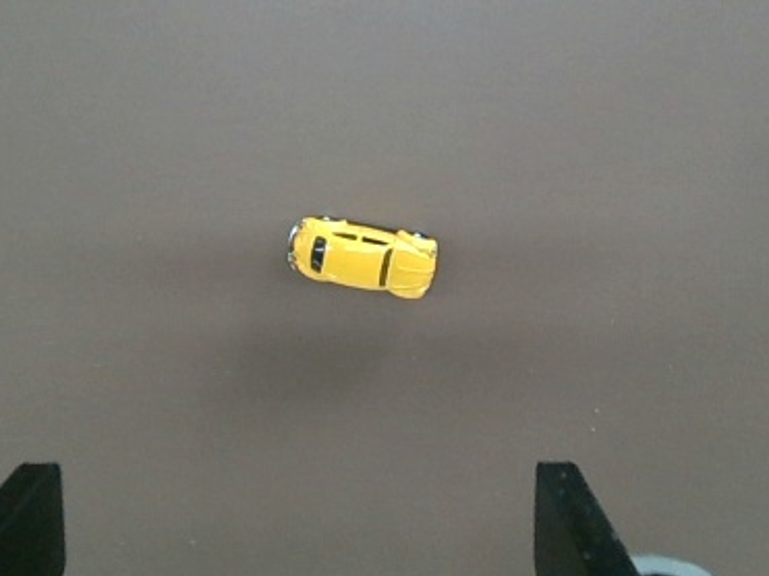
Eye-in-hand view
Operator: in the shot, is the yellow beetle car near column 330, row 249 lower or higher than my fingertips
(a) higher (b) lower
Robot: a
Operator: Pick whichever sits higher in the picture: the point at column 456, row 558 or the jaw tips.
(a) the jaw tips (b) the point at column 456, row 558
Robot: a
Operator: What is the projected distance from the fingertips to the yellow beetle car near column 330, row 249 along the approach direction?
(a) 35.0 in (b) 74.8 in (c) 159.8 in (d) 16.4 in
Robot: d
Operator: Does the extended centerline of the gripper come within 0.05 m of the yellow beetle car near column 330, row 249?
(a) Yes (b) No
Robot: a
